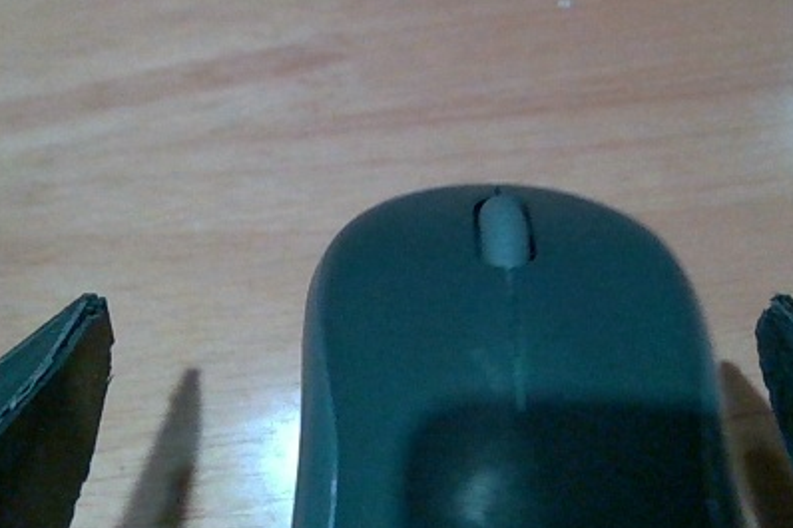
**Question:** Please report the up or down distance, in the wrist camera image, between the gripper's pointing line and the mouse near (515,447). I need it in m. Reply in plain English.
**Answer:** In the gripper frame, the vertical correction needed to align with the mouse near (515,447) is 0.006 m down.

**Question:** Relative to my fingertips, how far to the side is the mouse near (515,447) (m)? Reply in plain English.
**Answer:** To line the gripper up with the mouse near (515,447), it needs to move 0.010 m right.

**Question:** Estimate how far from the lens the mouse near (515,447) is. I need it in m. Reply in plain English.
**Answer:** By my estimate, the mouse near (515,447) is 0.091 m from the camera.

